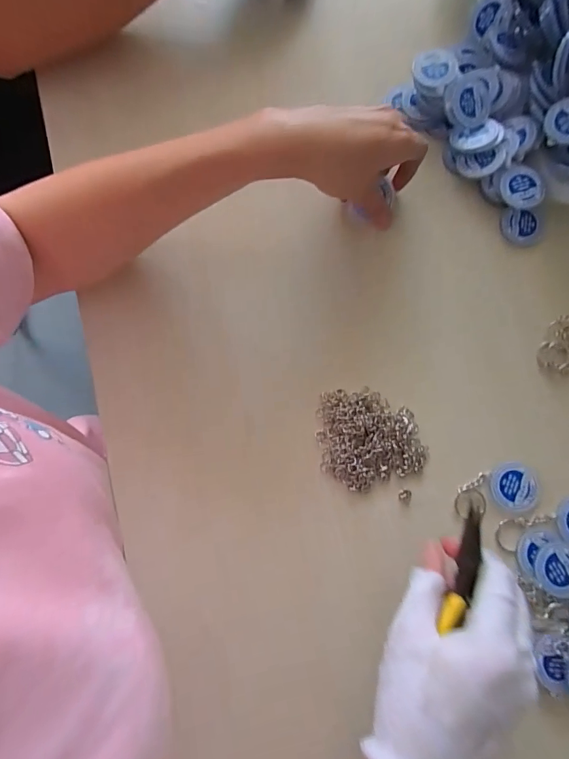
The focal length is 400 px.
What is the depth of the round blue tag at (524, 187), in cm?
34.1
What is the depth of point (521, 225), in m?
0.343
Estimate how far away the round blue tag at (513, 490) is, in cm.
30.7
